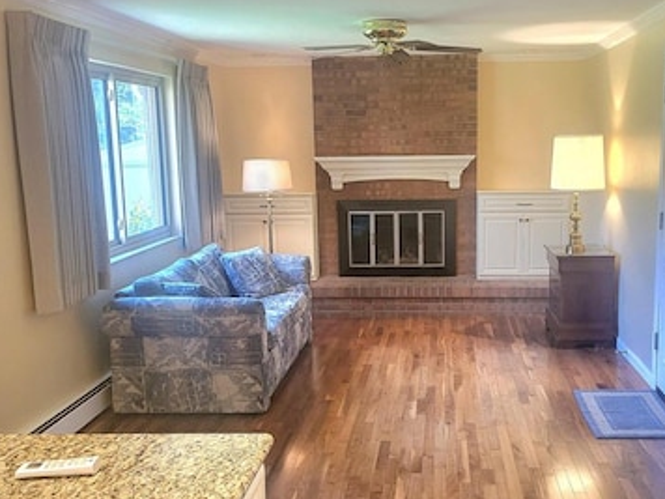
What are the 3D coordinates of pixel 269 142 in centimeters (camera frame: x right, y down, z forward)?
(-57, -100, 744)

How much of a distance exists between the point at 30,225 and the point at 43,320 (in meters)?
0.54

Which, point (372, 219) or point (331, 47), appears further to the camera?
point (372, 219)

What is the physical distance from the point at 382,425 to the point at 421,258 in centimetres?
324

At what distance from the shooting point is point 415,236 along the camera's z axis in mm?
7352

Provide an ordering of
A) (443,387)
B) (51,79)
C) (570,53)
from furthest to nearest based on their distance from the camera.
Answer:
(570,53) > (443,387) > (51,79)

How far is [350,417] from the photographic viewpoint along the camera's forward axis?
445cm

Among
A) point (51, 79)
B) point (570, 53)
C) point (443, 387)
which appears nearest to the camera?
point (51, 79)

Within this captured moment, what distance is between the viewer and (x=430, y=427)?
424 centimetres

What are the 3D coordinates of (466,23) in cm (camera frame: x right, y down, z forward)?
(86, -144, 494)

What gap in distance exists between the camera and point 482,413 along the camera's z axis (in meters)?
4.39

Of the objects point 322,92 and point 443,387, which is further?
point 322,92

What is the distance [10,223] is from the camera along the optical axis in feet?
12.7

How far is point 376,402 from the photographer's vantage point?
4688mm

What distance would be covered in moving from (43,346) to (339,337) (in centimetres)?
266

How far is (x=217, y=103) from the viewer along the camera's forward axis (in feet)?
24.2

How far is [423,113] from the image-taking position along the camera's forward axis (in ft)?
23.5

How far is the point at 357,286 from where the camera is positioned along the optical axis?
23.3 feet

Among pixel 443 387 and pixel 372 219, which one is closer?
pixel 443 387

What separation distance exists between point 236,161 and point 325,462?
4216mm

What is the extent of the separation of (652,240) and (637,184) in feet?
1.78

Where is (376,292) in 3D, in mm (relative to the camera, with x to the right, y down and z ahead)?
(412, 399, 7077)

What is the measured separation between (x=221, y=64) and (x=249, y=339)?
363 cm
